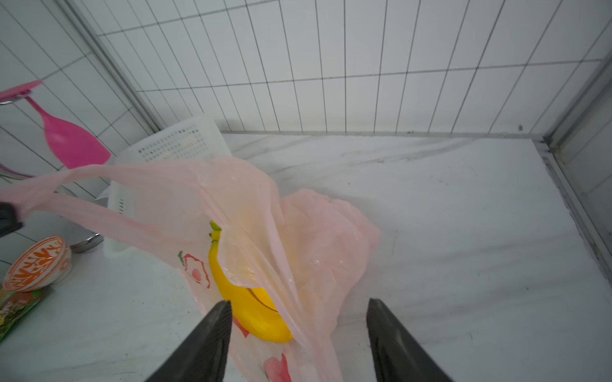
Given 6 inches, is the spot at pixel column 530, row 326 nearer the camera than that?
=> no
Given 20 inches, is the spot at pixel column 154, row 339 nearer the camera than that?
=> yes
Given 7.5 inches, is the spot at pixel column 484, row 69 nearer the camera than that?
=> no
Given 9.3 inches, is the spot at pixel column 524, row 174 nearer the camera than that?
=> no
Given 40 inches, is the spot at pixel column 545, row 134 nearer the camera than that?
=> yes
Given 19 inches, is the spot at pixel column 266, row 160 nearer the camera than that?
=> no
